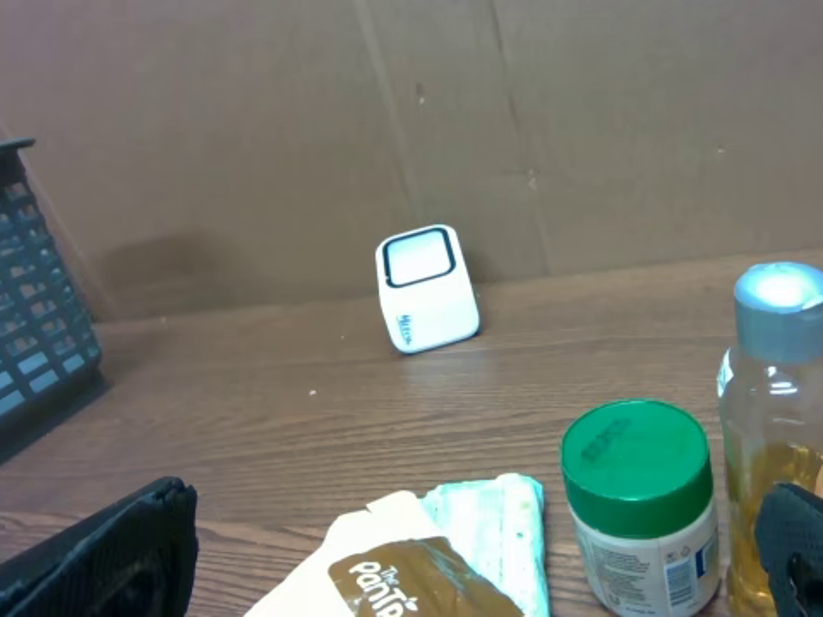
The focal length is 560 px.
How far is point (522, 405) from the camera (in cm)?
43.6
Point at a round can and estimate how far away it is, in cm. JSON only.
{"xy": [633, 448], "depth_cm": 24.5}
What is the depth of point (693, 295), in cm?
52.7
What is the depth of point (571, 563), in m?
0.296
